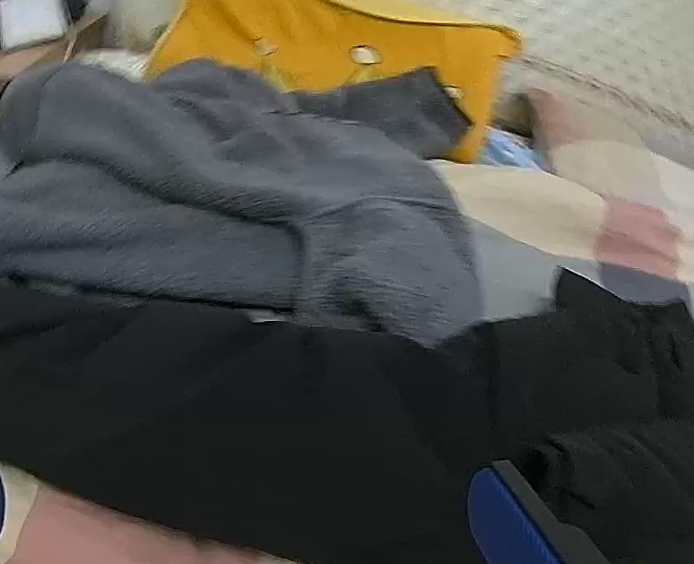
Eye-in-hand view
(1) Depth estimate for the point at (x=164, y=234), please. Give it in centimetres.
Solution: Approx. 50.7 cm.
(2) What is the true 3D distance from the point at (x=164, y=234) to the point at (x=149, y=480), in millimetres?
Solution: Approx. 253 mm.
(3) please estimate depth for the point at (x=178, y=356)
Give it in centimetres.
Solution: Approx. 37.7 cm.
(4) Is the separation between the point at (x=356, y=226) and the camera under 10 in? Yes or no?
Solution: No.
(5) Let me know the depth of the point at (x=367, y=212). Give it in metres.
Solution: Approx. 0.537 m.
